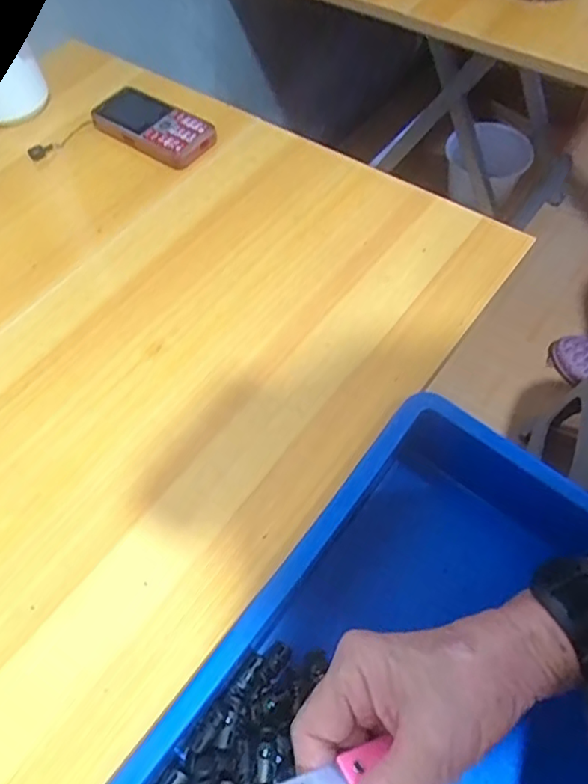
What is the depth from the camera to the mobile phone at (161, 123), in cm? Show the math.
Edges: (103, 100), (205, 152)
Real size across the line of sight ≈ 11.4 cm
Size in the image = √((205 − 103)² + (152 − 100)²) = 114 px
Focal length ≈ 570 px
Distance = focal length × real size ÷ size in the image = 570 × 11.4 ÷ 114 = 57.0 cm
